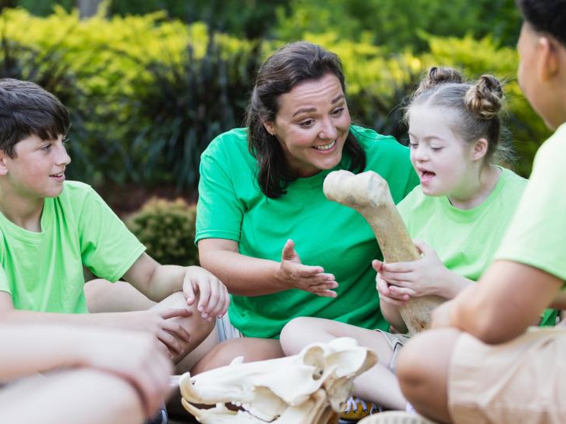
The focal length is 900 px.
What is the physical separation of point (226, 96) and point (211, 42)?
609mm

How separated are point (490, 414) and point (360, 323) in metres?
1.39

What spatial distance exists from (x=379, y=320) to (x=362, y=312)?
0.09 m

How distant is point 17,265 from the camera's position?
10.4 feet

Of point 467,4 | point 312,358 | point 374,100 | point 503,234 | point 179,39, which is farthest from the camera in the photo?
point 467,4

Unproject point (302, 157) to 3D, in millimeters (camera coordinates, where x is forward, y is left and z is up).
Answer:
(3357, -72, 205)

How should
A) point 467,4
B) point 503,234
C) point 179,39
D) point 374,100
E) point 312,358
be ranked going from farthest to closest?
1. point 467,4
2. point 179,39
3. point 374,100
4. point 503,234
5. point 312,358

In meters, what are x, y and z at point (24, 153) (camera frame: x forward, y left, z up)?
(3.17, 0.91, 0.21)

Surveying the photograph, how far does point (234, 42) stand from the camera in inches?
308

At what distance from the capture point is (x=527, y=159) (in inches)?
264

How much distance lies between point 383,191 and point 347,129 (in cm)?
64

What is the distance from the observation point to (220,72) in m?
6.77

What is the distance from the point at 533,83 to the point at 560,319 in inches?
79.1

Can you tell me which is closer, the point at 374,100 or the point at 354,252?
the point at 354,252

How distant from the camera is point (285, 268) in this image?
301cm

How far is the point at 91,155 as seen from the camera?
268 inches

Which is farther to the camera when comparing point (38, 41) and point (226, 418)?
point (38, 41)

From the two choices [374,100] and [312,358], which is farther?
[374,100]

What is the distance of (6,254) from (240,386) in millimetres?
1045

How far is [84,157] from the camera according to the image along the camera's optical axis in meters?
6.32

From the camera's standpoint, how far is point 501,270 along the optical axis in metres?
1.90

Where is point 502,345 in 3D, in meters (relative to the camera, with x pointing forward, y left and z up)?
(2.03, -0.50, -0.30)

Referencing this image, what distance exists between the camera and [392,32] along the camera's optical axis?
10827mm
